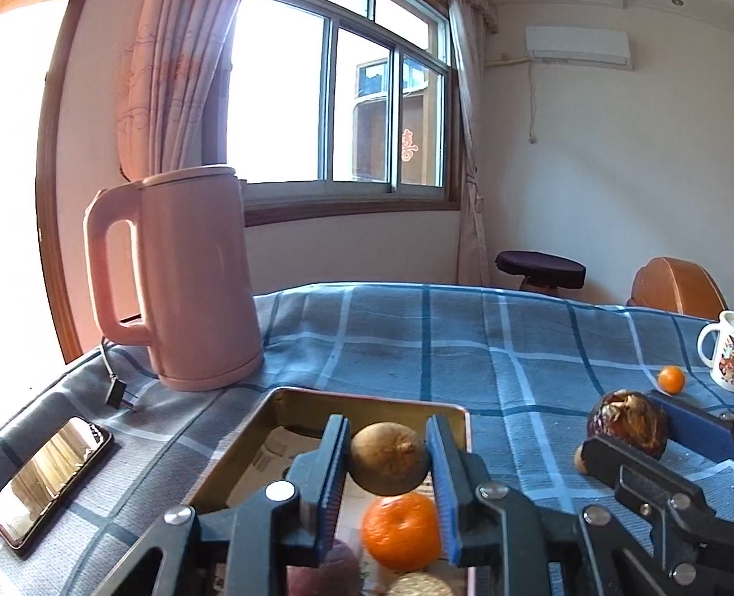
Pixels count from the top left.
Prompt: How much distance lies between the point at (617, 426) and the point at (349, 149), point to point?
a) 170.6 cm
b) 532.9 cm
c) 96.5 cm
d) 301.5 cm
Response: a)

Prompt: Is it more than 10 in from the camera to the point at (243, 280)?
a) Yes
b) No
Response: a)

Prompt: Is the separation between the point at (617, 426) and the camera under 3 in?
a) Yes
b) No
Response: b)

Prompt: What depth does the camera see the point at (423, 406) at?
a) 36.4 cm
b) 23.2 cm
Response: b)

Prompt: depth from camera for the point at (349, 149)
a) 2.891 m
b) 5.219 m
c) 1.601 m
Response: c)

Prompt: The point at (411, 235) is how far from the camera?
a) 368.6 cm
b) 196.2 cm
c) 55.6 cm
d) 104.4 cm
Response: b)

